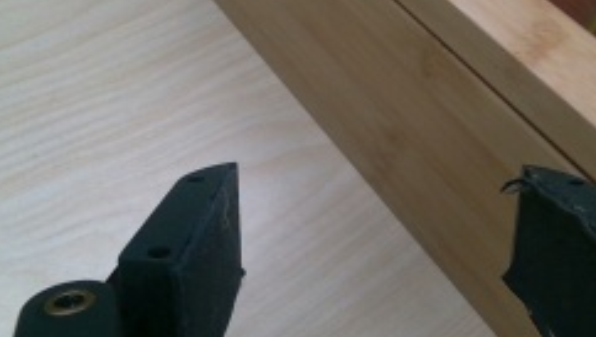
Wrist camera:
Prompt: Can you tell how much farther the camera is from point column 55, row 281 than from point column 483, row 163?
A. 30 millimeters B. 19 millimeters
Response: A.

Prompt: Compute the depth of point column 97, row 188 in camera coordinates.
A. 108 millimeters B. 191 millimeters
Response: B.

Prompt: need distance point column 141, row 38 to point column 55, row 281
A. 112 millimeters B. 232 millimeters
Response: A.

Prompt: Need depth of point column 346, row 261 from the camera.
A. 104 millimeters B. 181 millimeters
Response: B.

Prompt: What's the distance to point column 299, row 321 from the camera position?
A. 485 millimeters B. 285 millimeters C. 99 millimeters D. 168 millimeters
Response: D.

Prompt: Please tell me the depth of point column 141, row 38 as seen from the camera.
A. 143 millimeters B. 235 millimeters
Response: B.

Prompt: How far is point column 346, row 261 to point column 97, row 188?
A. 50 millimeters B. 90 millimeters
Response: B.

